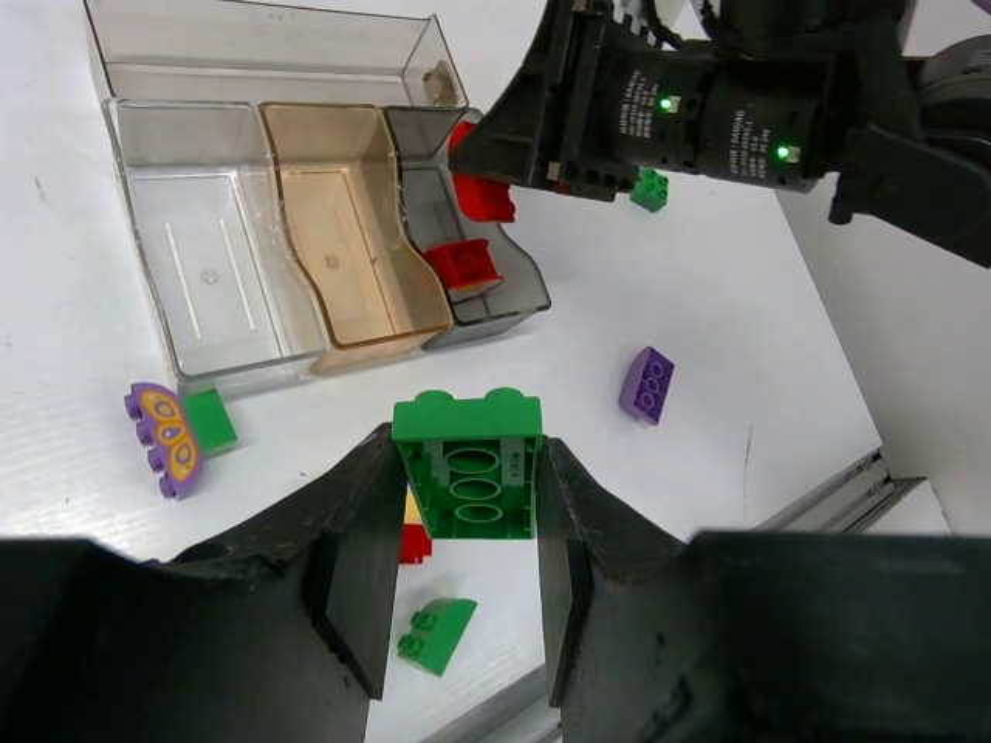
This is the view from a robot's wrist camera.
Prompt: With x increasing to the right across the image, is the x-coordinate of the green brick at pixel (442, 619) greater than that of the purple brick at pixel (648, 378)?
(A) yes (B) no
Response: (B) no

Prompt: If the green brick at pixel (442, 619) were stacked directly on top of the purple brick at pixel (648, 378), which way would the green brick at pixel (442, 619) have to shift sideways in the image: right or left?
(A) left (B) right
Response: (B) right

